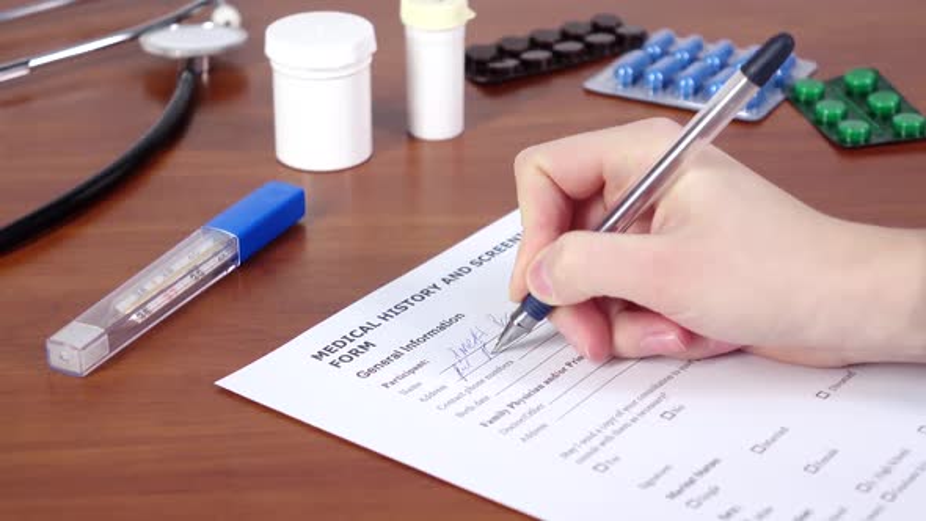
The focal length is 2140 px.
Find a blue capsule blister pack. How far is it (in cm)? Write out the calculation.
Pixel: (691, 74)
Edge pixels: (590, 77), (812, 72)
Apparent size = √((812 - 590)² + (77 - 72)²) = 222 px
Physical size ≈ 9.9 cm
Distance from the camera = focal length · physical size / apparent size = 2140 · 9.9 / 222 = 95.4 cm
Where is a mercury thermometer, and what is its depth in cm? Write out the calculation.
Pixel: (174, 278)
Edge pixels: (52, 366), (300, 190)
Apparent size = √((300 - 52)² + (366 - 190)²) = 304 px
Physical size ≈ 11.2 cm
Distance from the camera = focal length · physical size / apparent size = 2140 · 11.2 / 304 = 78.8 cm
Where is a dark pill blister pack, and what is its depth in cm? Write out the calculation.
Pixel: (551, 49)
Edge pixels: (466, 68), (644, 30)
Apparent size = √((644 - 466)² + (68 - 30)²) = 182 px
Physical size ≈ 8.3 cm
Distance from the camera = focal length · physical size / apparent size = 2140 · 8.3 / 182 = 97.6 cm
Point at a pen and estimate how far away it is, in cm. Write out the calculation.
Pixel: (669, 162)
Edge pixels: (493, 350), (788, 36)
Apparent size = √((788 - 493)² + (350 - 36)²) = 431 px
Physical size ≈ 15.0 cm
Distance from the camera = focal length · physical size / apparent size = 2140 · 15.0 / 431 = 74.5 cm
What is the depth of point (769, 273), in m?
0.731
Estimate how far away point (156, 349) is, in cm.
76.2
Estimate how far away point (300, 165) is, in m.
0.884
